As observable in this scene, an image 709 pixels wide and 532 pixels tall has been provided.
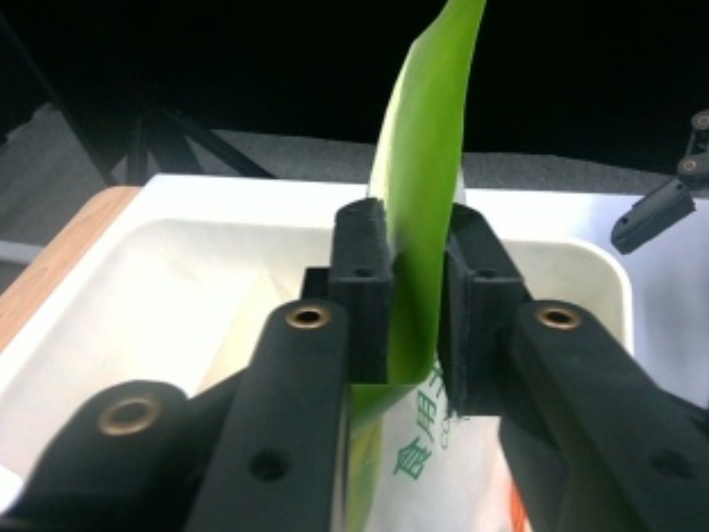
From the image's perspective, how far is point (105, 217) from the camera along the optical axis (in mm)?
474

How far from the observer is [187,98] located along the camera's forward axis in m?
1.607

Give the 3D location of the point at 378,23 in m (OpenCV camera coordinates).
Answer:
(0.063, -0.633, 1.285)

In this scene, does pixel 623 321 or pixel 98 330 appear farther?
pixel 98 330

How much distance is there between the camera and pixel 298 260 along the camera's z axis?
24.6 cm

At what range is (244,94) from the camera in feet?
5.064

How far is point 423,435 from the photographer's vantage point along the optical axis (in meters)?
0.127

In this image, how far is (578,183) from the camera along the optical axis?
1300 millimetres

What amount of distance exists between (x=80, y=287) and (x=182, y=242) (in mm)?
52

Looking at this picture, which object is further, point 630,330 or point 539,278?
point 539,278

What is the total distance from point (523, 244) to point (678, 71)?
1192 millimetres

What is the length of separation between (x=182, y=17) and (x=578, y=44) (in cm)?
105.1

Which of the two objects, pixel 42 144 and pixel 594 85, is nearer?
pixel 594 85

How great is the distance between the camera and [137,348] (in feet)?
0.855

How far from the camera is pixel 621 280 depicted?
176mm

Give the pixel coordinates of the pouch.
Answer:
[416,187]

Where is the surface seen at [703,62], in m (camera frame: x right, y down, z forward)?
(0.775, -0.452, 1.055)

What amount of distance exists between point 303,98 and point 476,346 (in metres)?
1.523
